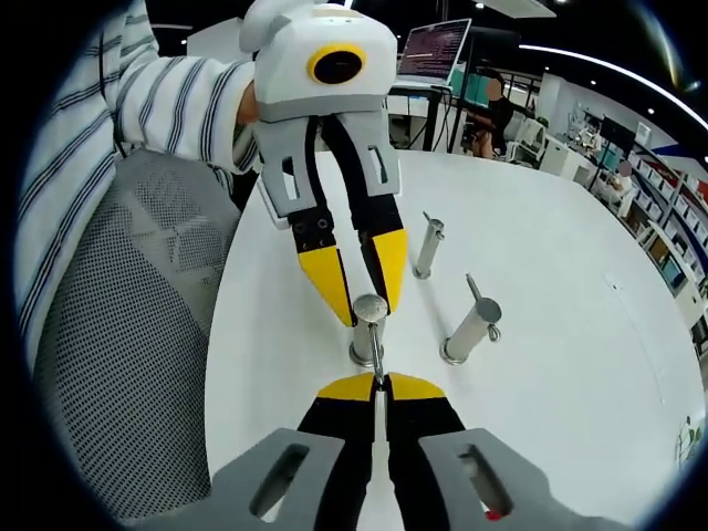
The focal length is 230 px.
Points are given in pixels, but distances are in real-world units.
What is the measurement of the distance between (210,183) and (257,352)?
0.240 meters

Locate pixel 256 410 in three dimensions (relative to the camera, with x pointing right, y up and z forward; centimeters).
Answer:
(-8.2, -10.2, 13.3)

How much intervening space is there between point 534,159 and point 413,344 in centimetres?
359.7

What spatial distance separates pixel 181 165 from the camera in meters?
0.199

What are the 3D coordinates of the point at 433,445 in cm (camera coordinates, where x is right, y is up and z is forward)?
(1.8, -4.9, 5.1)

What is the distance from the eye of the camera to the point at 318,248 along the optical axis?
0.117 metres

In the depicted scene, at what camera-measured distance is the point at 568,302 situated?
0.219 metres

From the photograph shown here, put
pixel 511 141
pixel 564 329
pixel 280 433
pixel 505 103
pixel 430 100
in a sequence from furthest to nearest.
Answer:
1. pixel 511 141
2. pixel 505 103
3. pixel 430 100
4. pixel 564 329
5. pixel 280 433

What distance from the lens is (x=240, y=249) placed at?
0.245 metres

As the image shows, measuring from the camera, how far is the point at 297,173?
0.377 ft

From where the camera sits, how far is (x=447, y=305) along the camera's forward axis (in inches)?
8.29

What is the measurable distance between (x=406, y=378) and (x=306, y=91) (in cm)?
15.2

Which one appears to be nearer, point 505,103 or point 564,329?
point 564,329

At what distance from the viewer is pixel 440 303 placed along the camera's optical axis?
8.36 inches

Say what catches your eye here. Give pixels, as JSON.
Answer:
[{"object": "mesh chair", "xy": [123, 366]}, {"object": "cotter pin", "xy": [376, 352]}]

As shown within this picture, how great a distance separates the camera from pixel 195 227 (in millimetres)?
220

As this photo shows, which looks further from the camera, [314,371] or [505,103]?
[505,103]

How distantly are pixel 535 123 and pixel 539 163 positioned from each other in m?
0.596
